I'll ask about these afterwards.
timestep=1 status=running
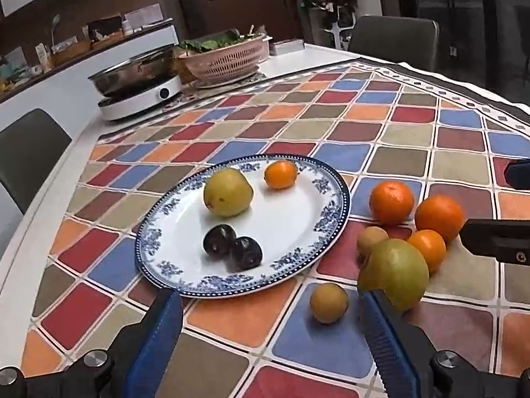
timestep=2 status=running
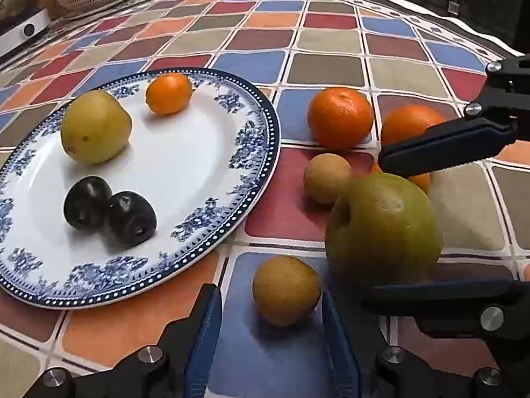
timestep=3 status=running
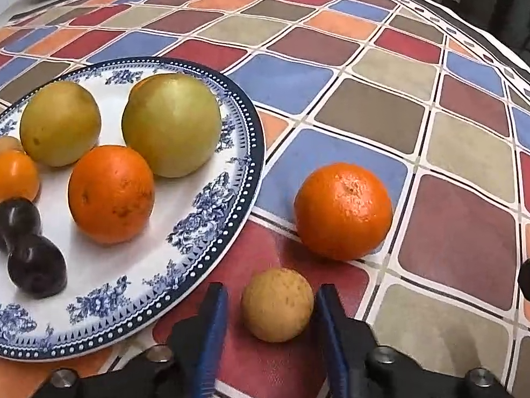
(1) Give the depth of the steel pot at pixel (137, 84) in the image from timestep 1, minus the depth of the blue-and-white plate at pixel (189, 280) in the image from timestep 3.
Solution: 66 centimetres
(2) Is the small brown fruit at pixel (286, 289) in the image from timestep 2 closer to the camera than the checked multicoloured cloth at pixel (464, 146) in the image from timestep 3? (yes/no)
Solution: yes
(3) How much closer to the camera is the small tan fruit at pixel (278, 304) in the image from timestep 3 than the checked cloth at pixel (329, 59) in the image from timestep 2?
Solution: 18 centimetres
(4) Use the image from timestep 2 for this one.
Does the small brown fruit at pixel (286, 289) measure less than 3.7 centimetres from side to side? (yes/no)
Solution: yes
